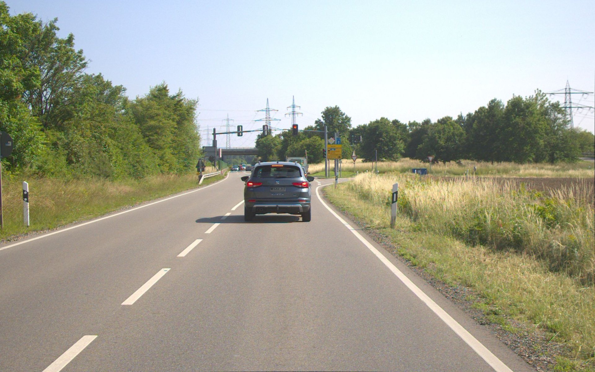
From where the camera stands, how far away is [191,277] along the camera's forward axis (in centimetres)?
1426

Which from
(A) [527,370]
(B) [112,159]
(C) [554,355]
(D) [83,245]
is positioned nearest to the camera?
(A) [527,370]

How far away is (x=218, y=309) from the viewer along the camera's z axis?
11073mm

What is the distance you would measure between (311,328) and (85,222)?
714 inches

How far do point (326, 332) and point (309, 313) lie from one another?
1.20 m

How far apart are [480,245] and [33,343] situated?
13.1 metres

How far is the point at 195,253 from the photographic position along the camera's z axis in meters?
18.1

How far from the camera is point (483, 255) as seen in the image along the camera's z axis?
1866cm

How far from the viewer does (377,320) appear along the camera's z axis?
10326 mm

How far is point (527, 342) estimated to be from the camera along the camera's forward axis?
9.23 meters

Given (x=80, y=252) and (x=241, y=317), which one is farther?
(x=80, y=252)

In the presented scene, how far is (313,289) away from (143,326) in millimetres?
3491

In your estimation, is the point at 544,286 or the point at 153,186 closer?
the point at 544,286

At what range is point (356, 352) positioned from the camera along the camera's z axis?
866 cm

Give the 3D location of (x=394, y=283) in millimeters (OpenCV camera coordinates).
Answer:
(1273, 1293, 13662)

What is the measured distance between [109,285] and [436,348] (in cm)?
578

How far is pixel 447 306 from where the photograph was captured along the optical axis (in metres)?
11.6

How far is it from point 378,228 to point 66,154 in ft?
74.1

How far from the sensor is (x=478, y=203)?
2307 centimetres

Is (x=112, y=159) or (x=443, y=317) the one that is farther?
(x=112, y=159)

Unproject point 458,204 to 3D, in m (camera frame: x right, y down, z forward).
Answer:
(4.04, 0.54, 26.40)

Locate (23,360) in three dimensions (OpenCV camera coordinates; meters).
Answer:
(-2.10, 1.36, 8.19)

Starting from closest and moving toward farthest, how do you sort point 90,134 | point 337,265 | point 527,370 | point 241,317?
1. point 527,370
2. point 241,317
3. point 337,265
4. point 90,134
